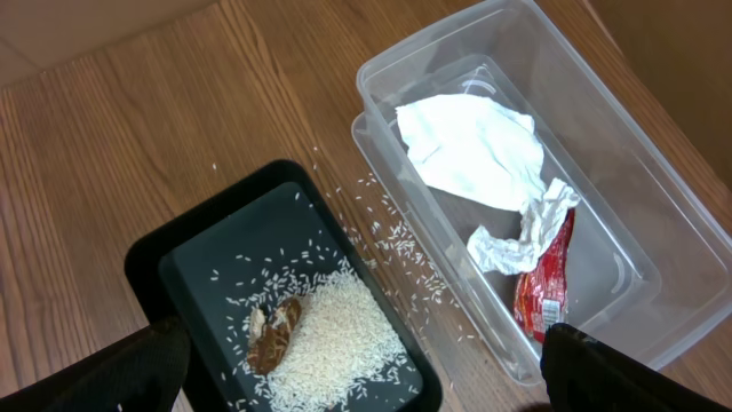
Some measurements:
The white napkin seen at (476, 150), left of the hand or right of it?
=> Right.
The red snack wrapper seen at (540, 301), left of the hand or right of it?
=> Right.
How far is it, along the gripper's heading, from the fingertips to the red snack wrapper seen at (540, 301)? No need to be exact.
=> Approx. 0.20 meters.
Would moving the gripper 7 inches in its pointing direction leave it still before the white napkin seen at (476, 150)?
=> Yes.
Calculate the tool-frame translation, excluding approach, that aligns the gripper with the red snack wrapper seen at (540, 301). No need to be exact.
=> 0.16 meters to the right and 0.16 meters down.
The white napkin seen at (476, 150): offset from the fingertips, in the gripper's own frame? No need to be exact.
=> 0.11 meters to the right, 0.05 meters down and 0.30 meters forward.
